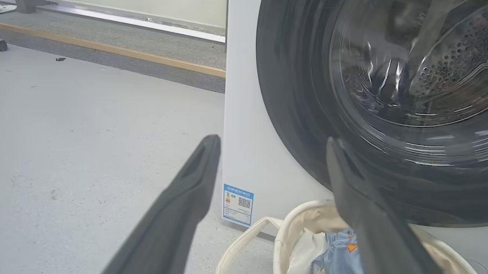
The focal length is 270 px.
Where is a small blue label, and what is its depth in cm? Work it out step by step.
Position in the image: (237, 197)
Edge pixels: (223, 203), (252, 206)
Size in the image = sqrt((252 - 223)**2 + (206 - 203)**2) = 29 px
True size ~ 6.2 cm
Depth = focal length * true size / size in the image = 270 * 6.2 / 29 = 57.7 cm
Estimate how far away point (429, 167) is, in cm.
36.7
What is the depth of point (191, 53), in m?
1.168
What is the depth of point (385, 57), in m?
0.360
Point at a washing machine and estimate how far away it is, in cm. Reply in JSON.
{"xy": [428, 39], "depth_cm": 34.1}
